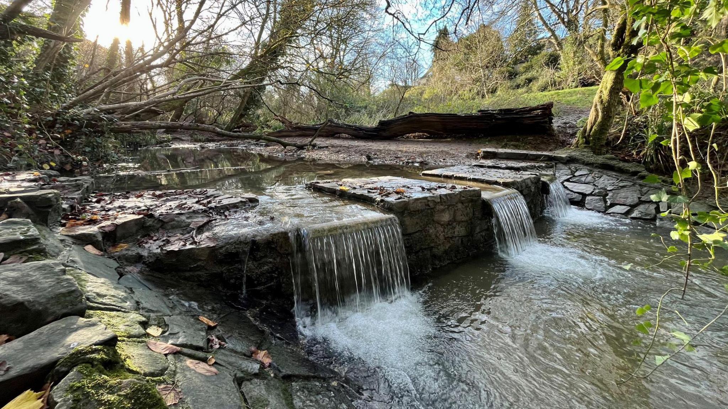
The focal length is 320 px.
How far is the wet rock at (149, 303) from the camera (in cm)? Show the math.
Endpoints: (131, 289), (171, 313)
True size ≈ 30.9 cm
Size in the image = √((171 − 131)² + (313 − 289)²) = 47 px
Distance from the camera = focal length × true size / size in the image = 320 × 30.9 / 47 = 210.4 cm
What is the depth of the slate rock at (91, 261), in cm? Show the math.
Endpoints: (69, 254), (119, 275)
True size ≈ 37.5 cm
Size in the image = √((119 − 69)² + (275 − 254)²) = 54 px
Distance from the camera = focal length × true size / size in the image = 320 × 37.5 / 54 = 222.2 cm
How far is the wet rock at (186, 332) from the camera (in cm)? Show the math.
Endpoints: (161, 336), (207, 336)
True size ≈ 27.6 cm
Size in the image = 207 − 161 = 46 px
Distance from the camera = focal length × true size / size in the image = 320 × 27.6 / 46 = 192.0 cm
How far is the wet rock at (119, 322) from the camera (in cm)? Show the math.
Endpoints: (84, 316), (147, 321)
True size ≈ 31.9 cm
Size in the image = √((147 − 84)² + (321 − 316)²) = 63 px
Distance from the camera = focal length × true size / size in the image = 320 × 31.9 / 63 = 162.0 cm
